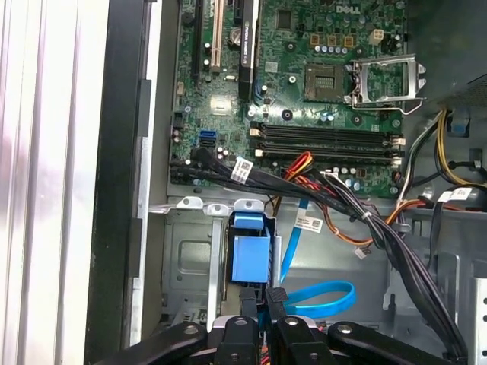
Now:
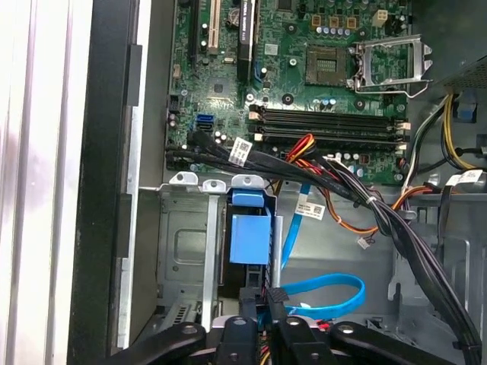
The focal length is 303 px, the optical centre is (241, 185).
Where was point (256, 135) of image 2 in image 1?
[257, 151]
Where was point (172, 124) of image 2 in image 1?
[176, 140]
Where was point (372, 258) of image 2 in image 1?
[368, 268]
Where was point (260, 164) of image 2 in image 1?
[261, 182]
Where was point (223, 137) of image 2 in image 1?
[225, 152]
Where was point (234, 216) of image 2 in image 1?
[236, 237]
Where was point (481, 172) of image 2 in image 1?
[470, 190]
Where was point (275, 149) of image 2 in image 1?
[275, 164]
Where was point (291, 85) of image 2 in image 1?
[291, 101]
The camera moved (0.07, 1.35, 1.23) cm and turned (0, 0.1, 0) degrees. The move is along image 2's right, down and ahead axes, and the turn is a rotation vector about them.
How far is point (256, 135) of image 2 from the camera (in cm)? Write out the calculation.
Same point in image 1: (257, 151)
Lens distortion: small
Corrected for the turn = (257, 151) rotated by (0, -0.1, 0) degrees = (256, 151)
Shift in y = 151 - 135 = 16 px
Pixels from centre = 151 - 185 = -34 px
Depth = (focal length * move down - pixels from centre * move ahead) / shift = (303 * 1.35 - (-34) * 1.23) / 16 = (409.05 - (-41.82)) / 16 = 450.87 / 16 = 28.2 cm
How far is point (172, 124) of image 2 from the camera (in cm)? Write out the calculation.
Same point in image 1: (176, 140)
Lens distortion: small
Corrected for the turn = (176, 140) rotated by (0, -0.1, 0) degrees = (175, 140)
Shift in y = 140 - 124 = 16 px
Pixels from centre = 140 - 185 = -45 px
Depth = (focal length * move down - pixels from centre * move ahead) / shift = (303 * 1.35 - (-45) * 1.23) / 16 = (409.05 - (-55.35)) / 16 = 464.4 / 16 = 29.0 cm
